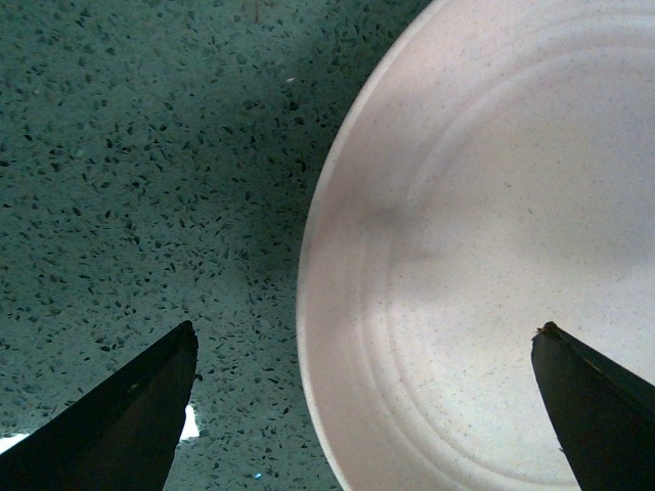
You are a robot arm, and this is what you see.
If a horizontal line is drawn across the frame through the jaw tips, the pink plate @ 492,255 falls above it.
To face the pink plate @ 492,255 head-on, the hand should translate 46 millimetres to the right and 0 millimetres up.
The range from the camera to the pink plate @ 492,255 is 136 millimetres.
